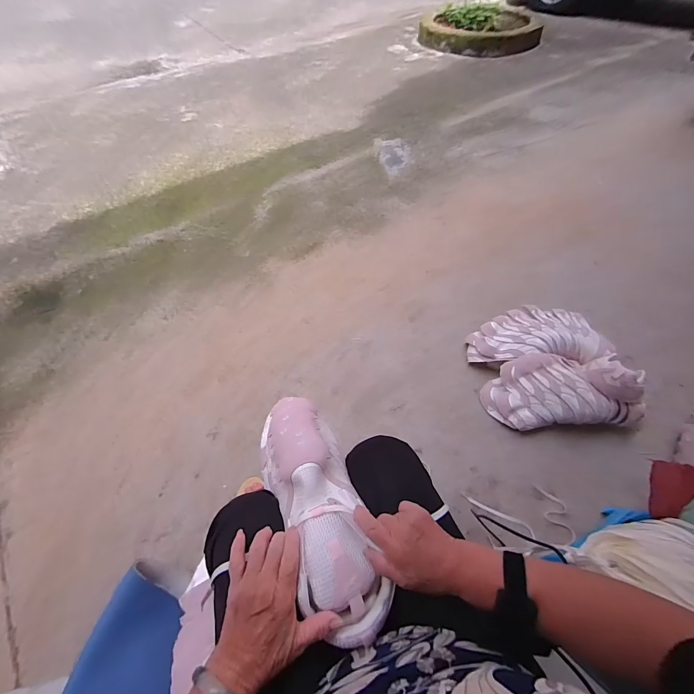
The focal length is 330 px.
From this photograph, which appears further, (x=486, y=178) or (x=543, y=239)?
(x=486, y=178)

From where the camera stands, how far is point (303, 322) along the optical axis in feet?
4.056

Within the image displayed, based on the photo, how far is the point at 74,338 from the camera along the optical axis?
121.1 centimetres

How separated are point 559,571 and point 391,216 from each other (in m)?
1.580

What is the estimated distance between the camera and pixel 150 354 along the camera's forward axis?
1.147 metres

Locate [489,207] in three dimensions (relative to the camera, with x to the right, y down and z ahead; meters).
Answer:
(0.661, -0.646, 1.544)

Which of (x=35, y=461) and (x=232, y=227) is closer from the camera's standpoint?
(x=35, y=461)

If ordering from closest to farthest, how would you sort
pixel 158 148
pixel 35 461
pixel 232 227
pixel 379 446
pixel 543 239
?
pixel 379 446, pixel 35 461, pixel 543 239, pixel 232 227, pixel 158 148

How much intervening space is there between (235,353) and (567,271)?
1.314 metres

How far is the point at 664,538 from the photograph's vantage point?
52.4cm

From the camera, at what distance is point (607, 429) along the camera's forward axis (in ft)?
3.205

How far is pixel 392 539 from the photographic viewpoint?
0.372m

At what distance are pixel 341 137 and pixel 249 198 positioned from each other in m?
0.820

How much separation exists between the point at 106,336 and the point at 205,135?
5.977 feet

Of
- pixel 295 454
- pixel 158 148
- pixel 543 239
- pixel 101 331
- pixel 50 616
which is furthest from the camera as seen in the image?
pixel 158 148

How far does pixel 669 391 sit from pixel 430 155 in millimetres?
1704

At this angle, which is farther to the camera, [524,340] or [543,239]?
[543,239]

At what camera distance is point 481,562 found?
14.04 inches

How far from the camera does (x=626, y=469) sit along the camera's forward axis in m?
0.922

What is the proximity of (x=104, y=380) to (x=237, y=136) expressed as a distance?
202.2 centimetres

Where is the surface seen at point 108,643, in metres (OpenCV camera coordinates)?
(-0.480, 0.596, 0.673)

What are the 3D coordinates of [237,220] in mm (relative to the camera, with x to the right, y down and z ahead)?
(-536, -616, 1629)

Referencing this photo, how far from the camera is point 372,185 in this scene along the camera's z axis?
5.995 ft
